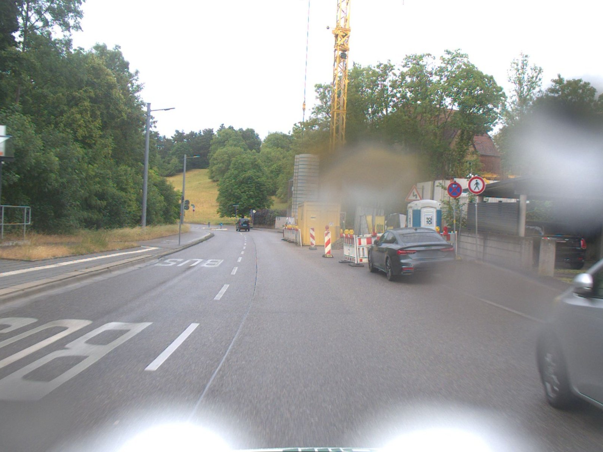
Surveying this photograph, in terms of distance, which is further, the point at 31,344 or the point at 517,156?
the point at 517,156

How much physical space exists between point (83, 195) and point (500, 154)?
49324 millimetres

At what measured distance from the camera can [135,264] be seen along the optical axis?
20352mm

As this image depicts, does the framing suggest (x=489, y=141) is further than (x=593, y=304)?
Yes

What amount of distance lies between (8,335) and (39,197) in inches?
974

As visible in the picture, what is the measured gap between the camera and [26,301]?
10.7 meters

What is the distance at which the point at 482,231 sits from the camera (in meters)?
25.4

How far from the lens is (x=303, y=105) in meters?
49.7

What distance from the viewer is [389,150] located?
5544cm

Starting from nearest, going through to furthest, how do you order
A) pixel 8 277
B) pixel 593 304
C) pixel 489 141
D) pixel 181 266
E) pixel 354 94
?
pixel 593 304, pixel 8 277, pixel 181 266, pixel 354 94, pixel 489 141

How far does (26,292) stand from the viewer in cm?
1102

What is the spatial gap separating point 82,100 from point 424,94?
3166 cm

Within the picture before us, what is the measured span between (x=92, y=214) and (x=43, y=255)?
1776cm

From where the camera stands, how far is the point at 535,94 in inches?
2490

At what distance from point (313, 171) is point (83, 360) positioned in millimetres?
42466

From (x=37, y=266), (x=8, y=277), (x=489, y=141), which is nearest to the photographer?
(x=8, y=277)

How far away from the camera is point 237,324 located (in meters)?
9.16

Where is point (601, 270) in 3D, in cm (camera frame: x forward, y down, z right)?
(481, 33, 236)

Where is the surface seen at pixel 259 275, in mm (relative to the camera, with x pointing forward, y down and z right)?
(17781, 1370, -1236)

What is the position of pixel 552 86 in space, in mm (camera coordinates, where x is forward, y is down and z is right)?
(62549, -13623, 25825)

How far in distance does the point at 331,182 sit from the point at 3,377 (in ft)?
147

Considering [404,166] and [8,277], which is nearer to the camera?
[8,277]

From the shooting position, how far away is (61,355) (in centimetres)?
683
